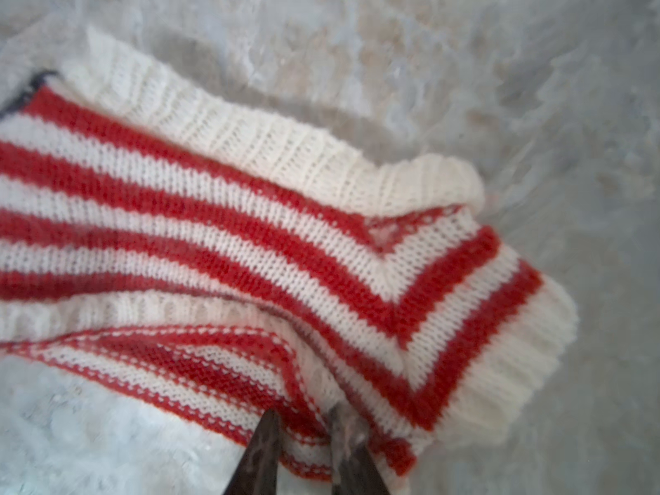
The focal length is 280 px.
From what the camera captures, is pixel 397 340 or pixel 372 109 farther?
pixel 372 109

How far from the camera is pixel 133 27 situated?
100 mm

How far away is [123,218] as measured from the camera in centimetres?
8.2

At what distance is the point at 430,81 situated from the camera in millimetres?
103

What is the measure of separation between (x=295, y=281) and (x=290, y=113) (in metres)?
0.057

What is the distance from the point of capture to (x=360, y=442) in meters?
0.075

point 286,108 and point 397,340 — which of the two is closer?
point 397,340

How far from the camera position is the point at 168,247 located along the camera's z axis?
0.083 m

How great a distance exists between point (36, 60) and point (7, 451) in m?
0.142

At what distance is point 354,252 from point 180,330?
0.188 ft

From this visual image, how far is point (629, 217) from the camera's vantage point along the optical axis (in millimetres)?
104

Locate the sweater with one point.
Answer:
[261,240]

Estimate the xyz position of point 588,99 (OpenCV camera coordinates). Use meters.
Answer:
(0.083, -0.045, 0.105)

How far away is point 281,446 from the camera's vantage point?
83 millimetres

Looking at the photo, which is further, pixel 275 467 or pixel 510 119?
pixel 510 119

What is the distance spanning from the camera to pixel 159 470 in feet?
0.304

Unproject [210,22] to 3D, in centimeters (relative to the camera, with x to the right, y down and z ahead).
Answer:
(-4.4, -7.6, 10.1)

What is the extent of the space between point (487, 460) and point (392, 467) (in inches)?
1.57
